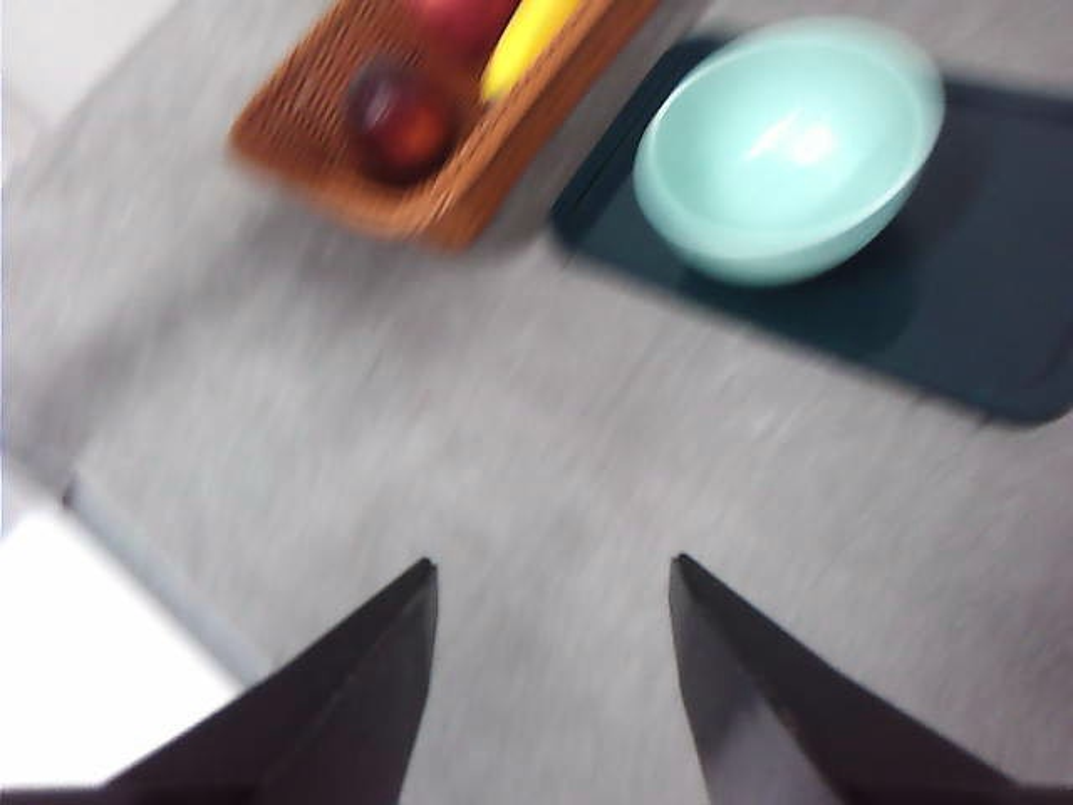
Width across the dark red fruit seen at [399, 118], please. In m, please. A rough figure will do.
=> 0.06 m
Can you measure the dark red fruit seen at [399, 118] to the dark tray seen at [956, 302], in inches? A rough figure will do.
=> 12 in
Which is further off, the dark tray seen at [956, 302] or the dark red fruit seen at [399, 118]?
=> the dark red fruit
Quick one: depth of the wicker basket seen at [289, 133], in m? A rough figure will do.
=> 0.49 m
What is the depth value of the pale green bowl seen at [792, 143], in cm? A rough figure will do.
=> 38 cm
